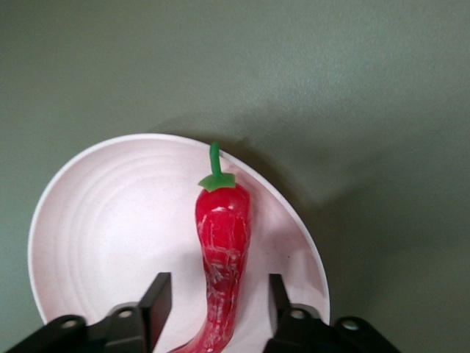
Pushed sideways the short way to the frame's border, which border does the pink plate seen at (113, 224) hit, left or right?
Left
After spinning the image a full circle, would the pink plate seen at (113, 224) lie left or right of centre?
Left
